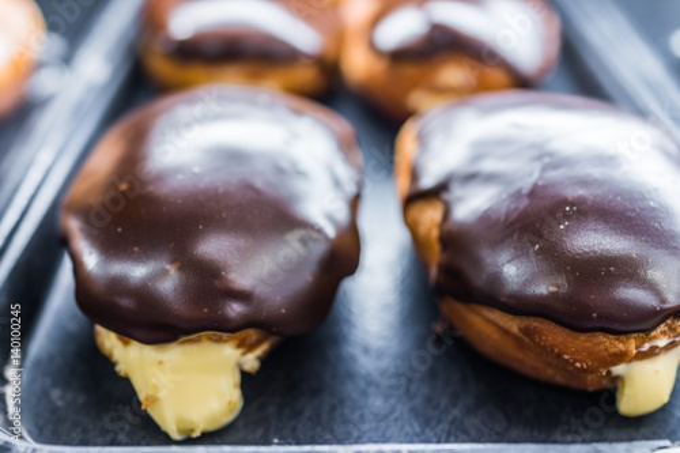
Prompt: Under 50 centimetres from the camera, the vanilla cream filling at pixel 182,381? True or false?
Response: True

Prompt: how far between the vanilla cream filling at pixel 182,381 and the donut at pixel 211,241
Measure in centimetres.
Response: 4.0 centimetres

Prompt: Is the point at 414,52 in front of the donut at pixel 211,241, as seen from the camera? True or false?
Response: False

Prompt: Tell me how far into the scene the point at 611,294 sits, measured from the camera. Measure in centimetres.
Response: 29.1 centimetres

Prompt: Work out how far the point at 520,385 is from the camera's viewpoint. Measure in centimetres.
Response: 32.7 centimetres

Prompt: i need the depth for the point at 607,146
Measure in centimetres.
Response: 32.0 centimetres

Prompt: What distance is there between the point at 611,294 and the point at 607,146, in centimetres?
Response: 5.1 centimetres

